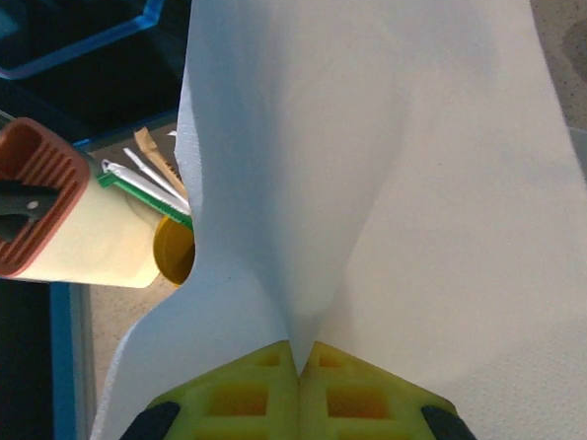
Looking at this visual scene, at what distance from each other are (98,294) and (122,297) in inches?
1.65

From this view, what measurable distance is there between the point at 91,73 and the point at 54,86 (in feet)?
0.185

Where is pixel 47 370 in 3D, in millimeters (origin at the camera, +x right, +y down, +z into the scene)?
(-349, 213, 539)

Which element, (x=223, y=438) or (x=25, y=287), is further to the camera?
(x=25, y=287)

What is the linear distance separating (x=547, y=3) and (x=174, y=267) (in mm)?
577

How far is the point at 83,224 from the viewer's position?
0.366m

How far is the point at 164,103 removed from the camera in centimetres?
59.5

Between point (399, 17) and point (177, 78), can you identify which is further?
point (177, 78)

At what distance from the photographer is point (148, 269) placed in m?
0.504

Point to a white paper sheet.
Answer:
[373,183]

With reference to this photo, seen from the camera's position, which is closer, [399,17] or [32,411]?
[399,17]

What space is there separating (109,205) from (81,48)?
0.230 m

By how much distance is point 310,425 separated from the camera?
0.190 feet

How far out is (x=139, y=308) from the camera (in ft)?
1.722

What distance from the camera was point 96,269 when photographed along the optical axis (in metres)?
0.419

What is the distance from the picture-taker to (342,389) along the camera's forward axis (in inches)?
2.77

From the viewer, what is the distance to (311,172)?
14.5cm

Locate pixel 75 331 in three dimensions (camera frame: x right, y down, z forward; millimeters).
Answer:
(-312, 160, 544)
